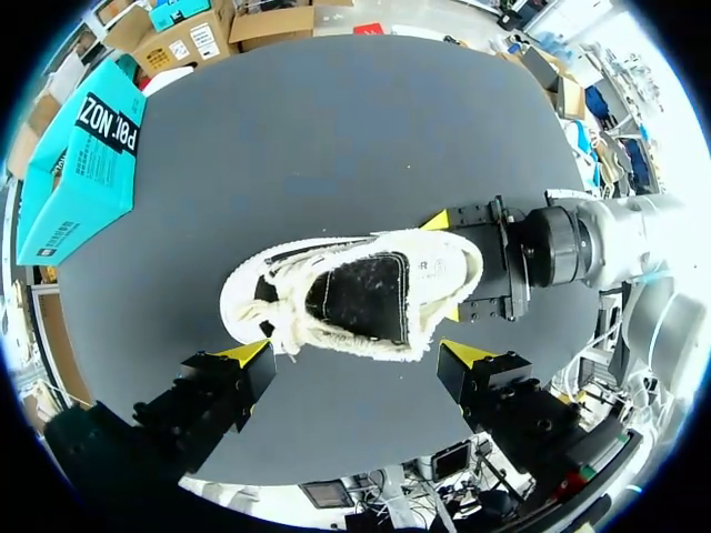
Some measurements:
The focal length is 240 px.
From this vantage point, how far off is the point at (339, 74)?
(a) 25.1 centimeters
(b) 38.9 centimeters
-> a
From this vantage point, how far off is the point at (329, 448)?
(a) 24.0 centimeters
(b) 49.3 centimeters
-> a
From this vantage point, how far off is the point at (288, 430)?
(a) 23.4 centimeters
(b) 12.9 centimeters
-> a
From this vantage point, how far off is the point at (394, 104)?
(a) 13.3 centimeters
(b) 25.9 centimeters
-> b
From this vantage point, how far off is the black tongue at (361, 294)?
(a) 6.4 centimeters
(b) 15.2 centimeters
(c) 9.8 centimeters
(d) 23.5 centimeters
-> b
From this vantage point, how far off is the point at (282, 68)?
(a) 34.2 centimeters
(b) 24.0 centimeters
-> b
